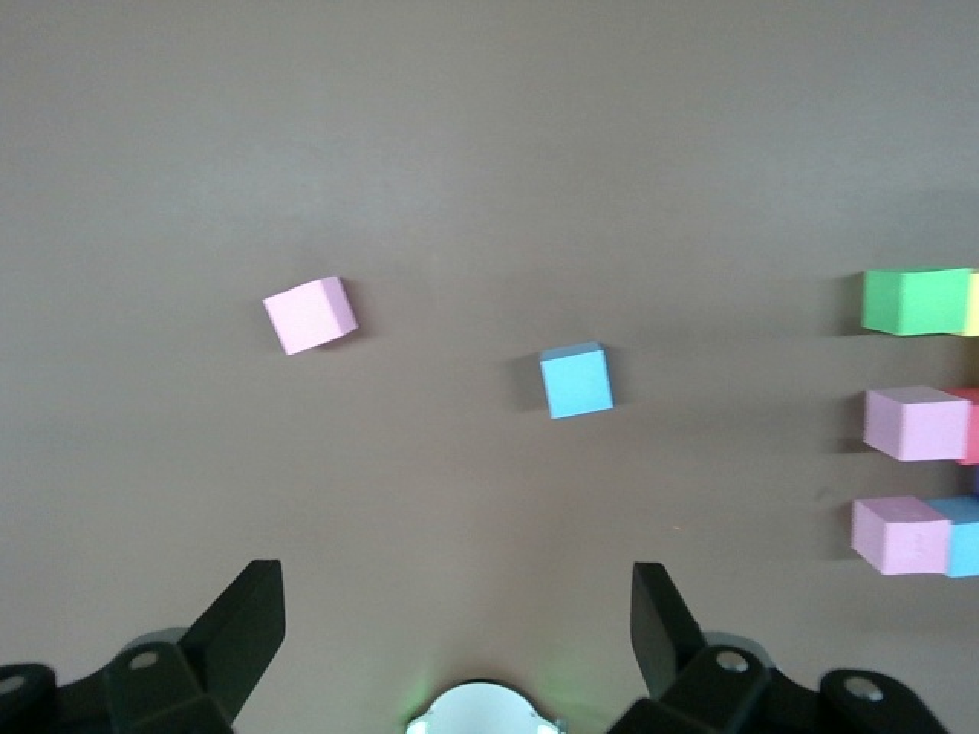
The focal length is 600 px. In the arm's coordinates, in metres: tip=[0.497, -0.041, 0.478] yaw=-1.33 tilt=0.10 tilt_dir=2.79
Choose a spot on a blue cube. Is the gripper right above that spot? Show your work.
Blue cube: pixel (577, 381)
Spot straight below the gripper: (510, 353)
Error right in the picture ≈ 0.067 m
Error up in the picture ≈ -0.020 m
Picture right, in the arm's axes = (cos(yaw), sin(yaw)) = (cos(-1.33), sin(-1.33)) = (0.238, -0.971)
Picture up, in the arm's axes = (-sin(yaw), cos(yaw)) = (0.971, 0.238)
Move = error right × picture right + error up × picture up = 0.067 × (0.238, -0.971) + (-0.020) × (0.971, 0.238) = (-0.003, -0.070) m
Goal = tip + move = (0.497, -0.041) + (-0.003, -0.070) = (0.494, -0.111) m
Length of the move = √((-0.003)² + (-0.070)²) = 0.070 m
Lined up (within 0.02 m)? 0.070 ≥ 0.02, so no
